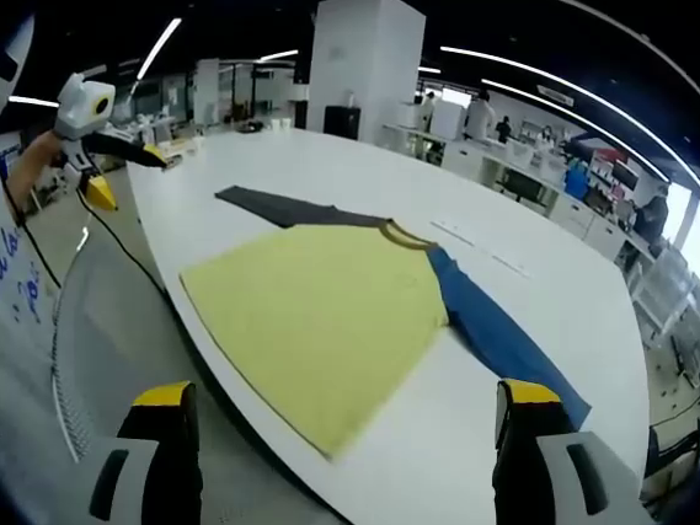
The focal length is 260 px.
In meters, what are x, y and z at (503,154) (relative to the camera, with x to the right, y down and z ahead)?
(1.632, -1.167, 2.251)

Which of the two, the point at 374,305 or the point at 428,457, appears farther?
the point at 374,305

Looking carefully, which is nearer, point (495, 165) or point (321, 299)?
point (321, 299)

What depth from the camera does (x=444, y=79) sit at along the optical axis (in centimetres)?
533.2

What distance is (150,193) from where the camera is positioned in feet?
2.15

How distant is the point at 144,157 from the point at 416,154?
4287mm

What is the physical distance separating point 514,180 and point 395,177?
2.67 metres

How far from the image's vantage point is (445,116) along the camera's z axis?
2150mm

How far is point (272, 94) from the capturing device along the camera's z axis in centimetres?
533.8

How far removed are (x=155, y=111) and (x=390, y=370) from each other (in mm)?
6718

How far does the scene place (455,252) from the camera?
21.03 inches

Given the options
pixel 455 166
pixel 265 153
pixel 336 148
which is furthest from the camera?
pixel 455 166

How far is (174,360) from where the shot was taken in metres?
0.27

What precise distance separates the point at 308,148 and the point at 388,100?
7.384 ft

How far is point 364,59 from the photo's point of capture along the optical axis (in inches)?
90.38

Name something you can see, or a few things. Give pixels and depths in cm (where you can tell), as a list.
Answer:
- cable (122, 247)
- yellow shirt (322, 314): 35.4 cm
- white column (352, 63): 240.3 cm
- white table (549, 284): 48.1 cm

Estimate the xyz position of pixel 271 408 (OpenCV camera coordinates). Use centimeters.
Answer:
(-8.4, 15.5, 23.6)

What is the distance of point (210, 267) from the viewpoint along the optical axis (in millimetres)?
404
